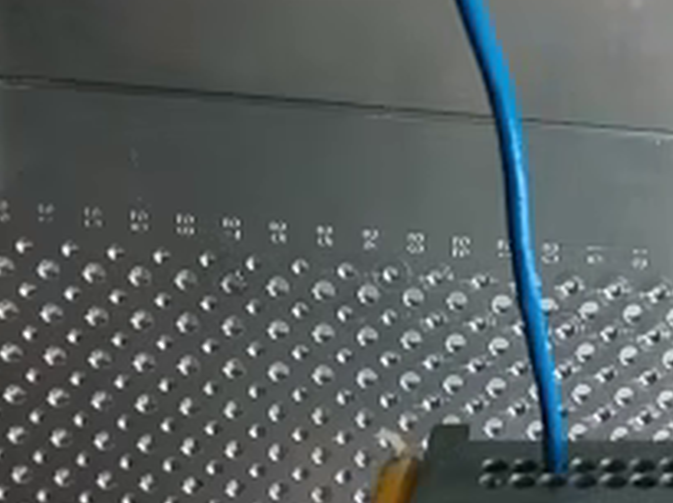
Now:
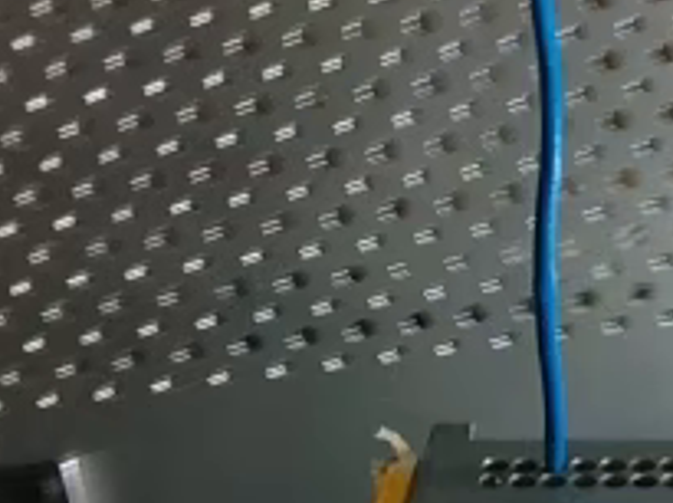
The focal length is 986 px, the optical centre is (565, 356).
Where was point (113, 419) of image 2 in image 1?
out of view
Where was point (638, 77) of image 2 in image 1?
out of view
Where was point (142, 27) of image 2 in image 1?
out of view
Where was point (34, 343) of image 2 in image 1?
out of view
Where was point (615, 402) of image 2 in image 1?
[434, 11]
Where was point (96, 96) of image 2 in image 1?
out of view
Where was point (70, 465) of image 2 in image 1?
out of view
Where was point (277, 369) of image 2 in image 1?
out of view
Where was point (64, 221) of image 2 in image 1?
out of view
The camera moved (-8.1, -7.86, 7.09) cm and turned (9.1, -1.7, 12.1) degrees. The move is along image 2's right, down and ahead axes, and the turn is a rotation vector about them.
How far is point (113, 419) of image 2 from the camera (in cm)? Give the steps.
Same point in image 1: out of view, so can't triangulate
Depth by eye ≈ 34.8 cm
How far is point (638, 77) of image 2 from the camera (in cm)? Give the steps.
Same point in image 1: out of view, so can't triangulate
Depth by eye ≈ 33.8 cm
